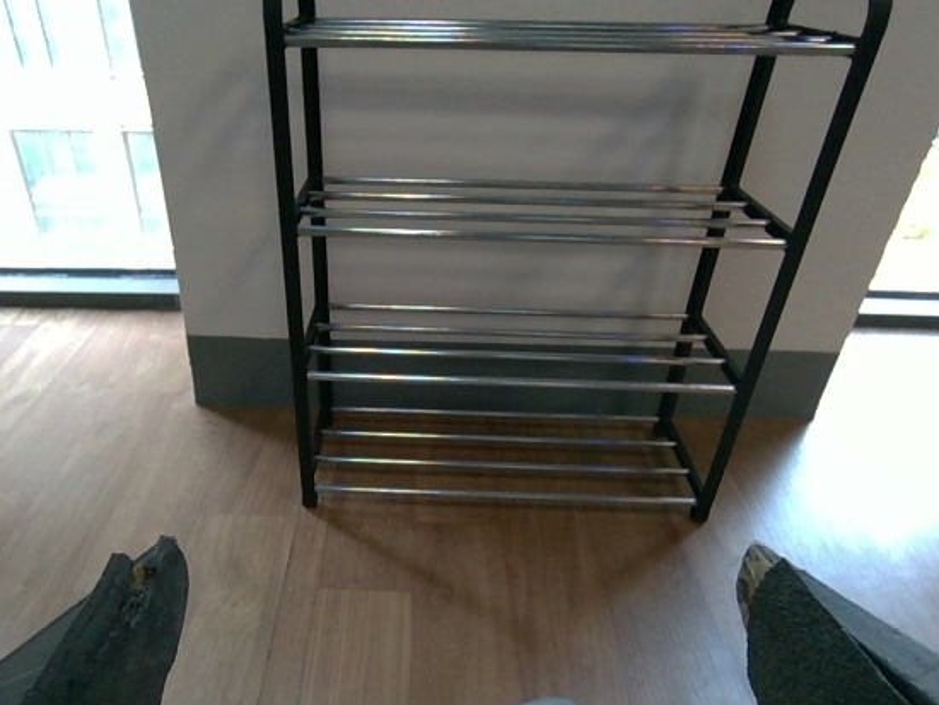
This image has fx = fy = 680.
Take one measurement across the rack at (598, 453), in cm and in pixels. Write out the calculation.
Actual size ≈ 49.0 cm
Edges: (284, 260), (801, 260)
Size in pixels = 801 - 284 = 517 px
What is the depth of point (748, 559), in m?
0.10
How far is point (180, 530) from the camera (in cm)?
81.0
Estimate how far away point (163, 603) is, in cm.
8.9
